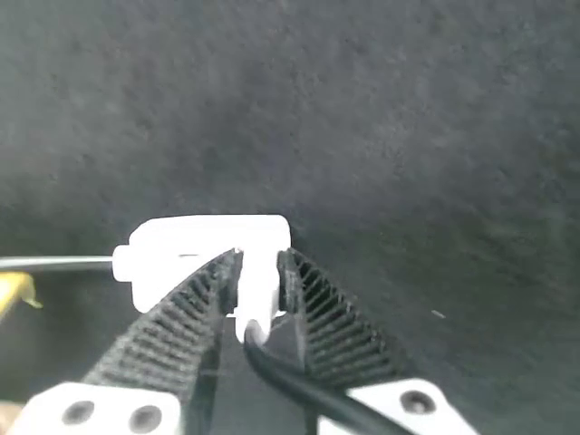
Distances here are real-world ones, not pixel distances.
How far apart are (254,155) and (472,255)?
0.071 m

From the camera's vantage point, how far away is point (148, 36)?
0.359ft

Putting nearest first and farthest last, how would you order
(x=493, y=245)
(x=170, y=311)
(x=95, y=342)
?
(x=170, y=311) < (x=493, y=245) < (x=95, y=342)

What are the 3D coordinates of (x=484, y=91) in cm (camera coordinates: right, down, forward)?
(4.8, -3.3, 10.8)

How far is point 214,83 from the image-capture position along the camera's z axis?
0.367ft

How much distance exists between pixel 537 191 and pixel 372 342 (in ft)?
0.213

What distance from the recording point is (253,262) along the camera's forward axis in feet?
0.407

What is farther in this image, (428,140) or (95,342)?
(95,342)

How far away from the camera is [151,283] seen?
130mm

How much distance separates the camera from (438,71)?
0.107 m

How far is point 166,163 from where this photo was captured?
0.121 meters

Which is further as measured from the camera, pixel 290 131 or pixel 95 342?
pixel 95 342

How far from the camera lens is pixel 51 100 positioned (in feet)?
0.384

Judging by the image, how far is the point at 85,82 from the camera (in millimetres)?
115

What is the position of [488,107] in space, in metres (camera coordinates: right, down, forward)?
(0.050, -0.029, 0.109)

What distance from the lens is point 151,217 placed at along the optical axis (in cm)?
12.7

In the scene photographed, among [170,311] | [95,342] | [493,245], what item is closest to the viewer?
[170,311]

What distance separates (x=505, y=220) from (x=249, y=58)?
0.279 feet

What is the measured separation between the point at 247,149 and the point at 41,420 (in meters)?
0.078

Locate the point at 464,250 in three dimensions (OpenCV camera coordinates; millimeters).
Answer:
(49, 10, 123)

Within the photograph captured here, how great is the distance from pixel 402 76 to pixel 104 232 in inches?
3.96

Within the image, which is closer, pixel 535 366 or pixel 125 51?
pixel 125 51

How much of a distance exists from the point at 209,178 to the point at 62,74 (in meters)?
0.049
